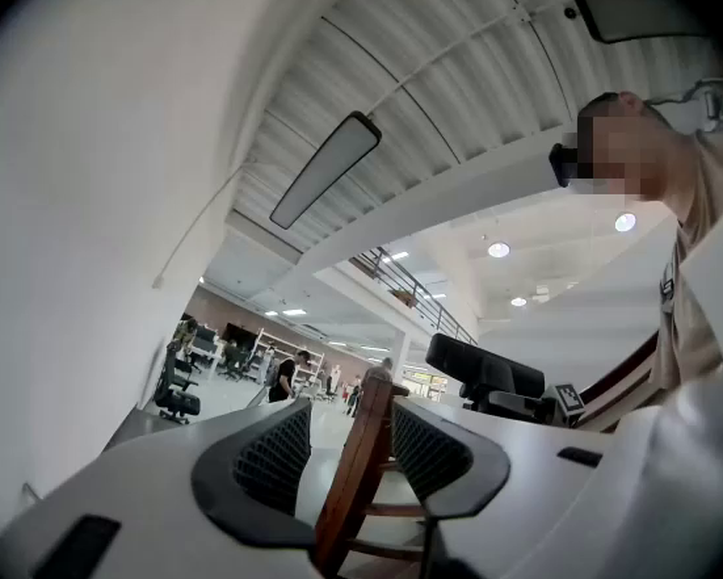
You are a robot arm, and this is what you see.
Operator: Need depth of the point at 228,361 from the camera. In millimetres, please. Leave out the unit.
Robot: 4632
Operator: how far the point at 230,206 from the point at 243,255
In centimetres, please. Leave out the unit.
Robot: 139.3
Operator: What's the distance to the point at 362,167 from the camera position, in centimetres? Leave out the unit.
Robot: 125.4
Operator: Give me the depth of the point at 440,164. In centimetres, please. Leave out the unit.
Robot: 108.8
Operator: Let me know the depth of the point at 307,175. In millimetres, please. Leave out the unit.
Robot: 1047
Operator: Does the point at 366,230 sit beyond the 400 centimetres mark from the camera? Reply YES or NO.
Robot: NO.
